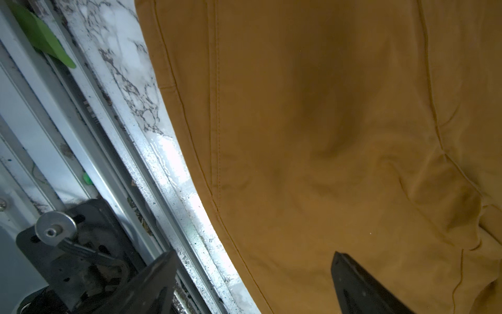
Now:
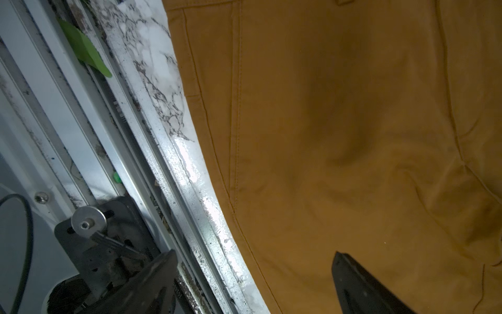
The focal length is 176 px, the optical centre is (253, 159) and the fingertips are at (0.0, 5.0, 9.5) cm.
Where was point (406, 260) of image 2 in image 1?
[390, 249]
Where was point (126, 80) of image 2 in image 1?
[93, 72]
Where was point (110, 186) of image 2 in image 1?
[79, 188]
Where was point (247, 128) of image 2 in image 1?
[228, 121]
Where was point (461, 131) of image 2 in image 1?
[441, 120]
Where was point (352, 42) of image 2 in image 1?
[334, 30]
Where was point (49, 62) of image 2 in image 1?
out of view
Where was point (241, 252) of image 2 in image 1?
[227, 251]
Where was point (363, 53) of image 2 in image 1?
[346, 41]
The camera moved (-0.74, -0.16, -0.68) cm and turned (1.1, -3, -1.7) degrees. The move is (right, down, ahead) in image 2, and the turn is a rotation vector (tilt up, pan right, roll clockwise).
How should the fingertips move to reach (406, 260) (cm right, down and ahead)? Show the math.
In image 1: (390, 249)
Lens distortion: small
With the camera's turn undone = (390, 249) rotated by (-1.1, 3, 1.7) degrees = (404, 262)
Shift in x = 404 - 406 = -2 px, too small to triangulate
Depth by eye: about 19.0 cm
Right of the camera: about 16.5 cm
Down from the camera: about 10.2 cm
Offset = (right, down, depth) - fingertips = (16.5, 10.2, 19.0) - (0.0, 5.0, 9.5) = (16.5, 5.2, 9.5) cm
Between the fingers? no
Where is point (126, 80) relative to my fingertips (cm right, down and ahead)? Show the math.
In image 1: (93, 72)
Lens distortion: small
With the camera's turn undone = (93, 72) rotated by (-1.1, 3, 1.7) degrees = (113, 76)
Shift in x = 113 - 126 = -13 px
Pixels from centre = 113 - 253 = -140 px
Depth = (focal length * move right - pixels from centre * move ahead) / shift = (176 * (-0.74) - (-140) * (-0.68)) / (-13) = (-130.24 - 95.2) / (-13) = -225.44 / (-13) = 17.3 cm
Right of the camera: about -12.5 cm
Down from the camera: about -7.3 cm
Offset = (right, down, depth) - fingertips = (-12.5, -7.3, 17.3) - (0.0, 5.0, 9.5) = (-12.5, -12.3, 7.8) cm
Between the fingers? no
